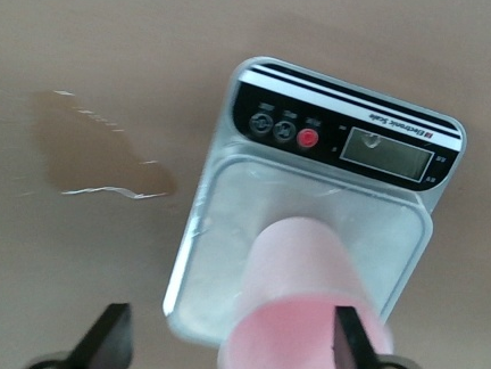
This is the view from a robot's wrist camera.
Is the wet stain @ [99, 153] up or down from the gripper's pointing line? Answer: up
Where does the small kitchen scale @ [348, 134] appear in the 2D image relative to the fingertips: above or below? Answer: above
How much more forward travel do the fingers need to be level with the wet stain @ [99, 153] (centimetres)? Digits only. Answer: 12.6
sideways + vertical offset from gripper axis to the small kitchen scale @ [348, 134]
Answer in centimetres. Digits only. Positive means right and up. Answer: 6.0, 6.6
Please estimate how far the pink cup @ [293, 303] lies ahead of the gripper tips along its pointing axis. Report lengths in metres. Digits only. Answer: 0.040
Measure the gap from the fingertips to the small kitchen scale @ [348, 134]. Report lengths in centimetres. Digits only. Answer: 13.0
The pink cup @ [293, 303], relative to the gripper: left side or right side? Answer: right
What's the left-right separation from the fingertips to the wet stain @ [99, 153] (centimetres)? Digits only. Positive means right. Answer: -9.4
